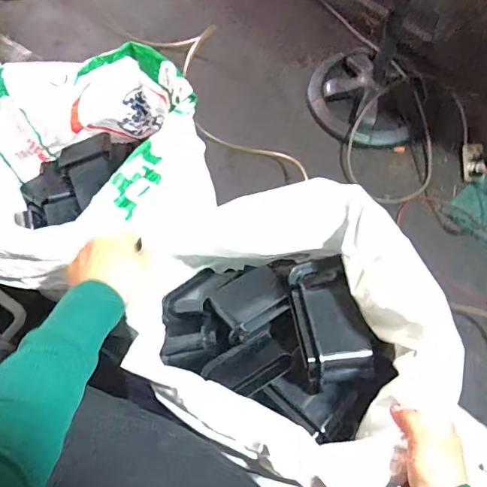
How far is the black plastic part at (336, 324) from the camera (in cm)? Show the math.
Edge pixels: (315, 260), (345, 382)
Real size ~ 16.1 cm
Size in pixels = sqrt((345 - 315)**2 + (382 - 260)**2) = 126 px
Focal length ~ 450 px
Distance from the camera = focal length * real size / size in pixels = 450 * 16.1 / 126 = 57.5 cm
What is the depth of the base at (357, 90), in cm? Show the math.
Edge pixels: (338, 53), (390, 147)
Real size ~ 33.0 cm
Size in pixels = sqrt((390 - 338)**2 + (147 - 53)**2) = 107 px
Distance from the camera = focal length * real size / size in pixels = 450 * 33.0 / 107 = 138.8 cm
